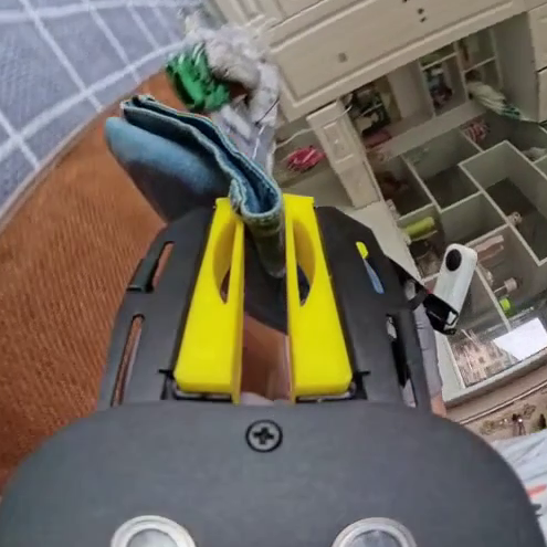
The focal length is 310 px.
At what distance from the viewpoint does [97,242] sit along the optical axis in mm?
475

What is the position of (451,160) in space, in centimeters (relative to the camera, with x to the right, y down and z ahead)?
(212.2, -122.2, 314.4)

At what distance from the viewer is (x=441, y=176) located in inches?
123.42

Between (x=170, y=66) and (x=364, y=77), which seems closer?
(x=170, y=66)

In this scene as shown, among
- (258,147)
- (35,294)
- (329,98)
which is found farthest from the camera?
(329,98)

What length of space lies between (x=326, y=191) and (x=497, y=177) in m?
2.030

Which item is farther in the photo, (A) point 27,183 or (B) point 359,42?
(B) point 359,42

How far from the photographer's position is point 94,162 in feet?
1.665

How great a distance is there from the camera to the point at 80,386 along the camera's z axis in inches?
14.23

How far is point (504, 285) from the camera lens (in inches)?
81.10

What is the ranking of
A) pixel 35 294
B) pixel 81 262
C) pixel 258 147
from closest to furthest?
pixel 35 294
pixel 81 262
pixel 258 147

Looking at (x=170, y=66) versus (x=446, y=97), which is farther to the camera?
(x=446, y=97)

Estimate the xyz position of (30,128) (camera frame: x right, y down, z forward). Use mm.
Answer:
(-404, -212, 376)

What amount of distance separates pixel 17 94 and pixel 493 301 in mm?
2733

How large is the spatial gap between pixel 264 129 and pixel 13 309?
183.7cm

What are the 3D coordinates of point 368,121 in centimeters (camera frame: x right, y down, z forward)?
(107.0, -162.9, 303.1)

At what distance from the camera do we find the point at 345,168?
2582 millimetres

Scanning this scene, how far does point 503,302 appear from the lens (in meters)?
2.026

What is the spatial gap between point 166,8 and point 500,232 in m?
2.921

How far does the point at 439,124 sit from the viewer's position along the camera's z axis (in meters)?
2.977

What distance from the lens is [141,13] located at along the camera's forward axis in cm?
82.2

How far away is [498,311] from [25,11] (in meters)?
2.868

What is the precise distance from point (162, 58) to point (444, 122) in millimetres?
3295
